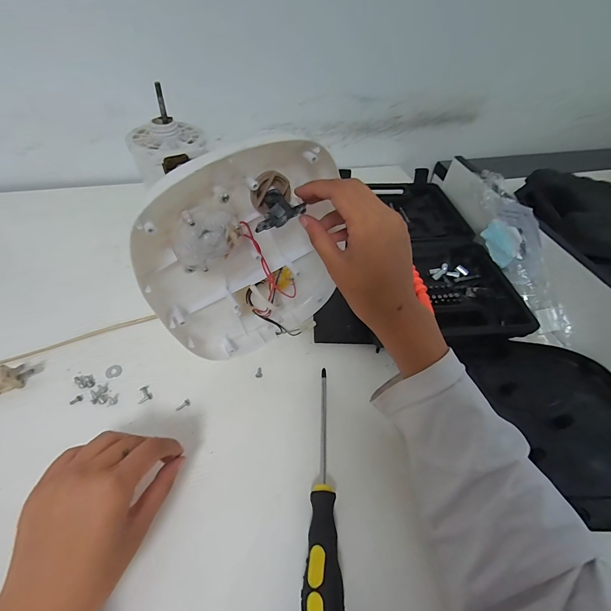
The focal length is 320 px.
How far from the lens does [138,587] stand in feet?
0.80

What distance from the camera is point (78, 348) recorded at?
14.36 inches

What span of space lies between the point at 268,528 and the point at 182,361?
191 mm

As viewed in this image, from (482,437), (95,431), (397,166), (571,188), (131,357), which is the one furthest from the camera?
(397,166)

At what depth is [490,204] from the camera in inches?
18.24

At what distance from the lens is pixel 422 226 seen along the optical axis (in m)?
0.54

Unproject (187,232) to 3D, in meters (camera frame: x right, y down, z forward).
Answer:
(-0.082, -0.051, 0.219)

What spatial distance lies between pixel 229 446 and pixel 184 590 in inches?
4.25

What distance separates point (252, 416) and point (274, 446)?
0.125 ft

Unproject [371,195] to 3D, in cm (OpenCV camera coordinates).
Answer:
(5.0, -8.4, 24.0)

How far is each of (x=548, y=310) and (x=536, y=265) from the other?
0.194 ft

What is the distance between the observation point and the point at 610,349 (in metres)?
0.37

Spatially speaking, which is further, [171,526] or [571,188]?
[571,188]

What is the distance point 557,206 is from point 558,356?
27.1 centimetres

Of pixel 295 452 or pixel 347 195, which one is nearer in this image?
pixel 347 195

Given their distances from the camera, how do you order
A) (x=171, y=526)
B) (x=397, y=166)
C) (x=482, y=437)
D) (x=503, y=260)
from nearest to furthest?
(x=482, y=437) < (x=171, y=526) < (x=503, y=260) < (x=397, y=166)

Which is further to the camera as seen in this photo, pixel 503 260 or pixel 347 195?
pixel 503 260

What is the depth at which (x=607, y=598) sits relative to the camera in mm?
188

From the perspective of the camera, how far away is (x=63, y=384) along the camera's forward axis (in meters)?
0.33

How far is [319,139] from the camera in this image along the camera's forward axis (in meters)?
0.65

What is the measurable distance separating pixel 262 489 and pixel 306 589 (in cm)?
8.0

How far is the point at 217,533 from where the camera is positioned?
271 millimetres

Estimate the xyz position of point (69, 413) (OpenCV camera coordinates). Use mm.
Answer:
(-235, 108, 315)
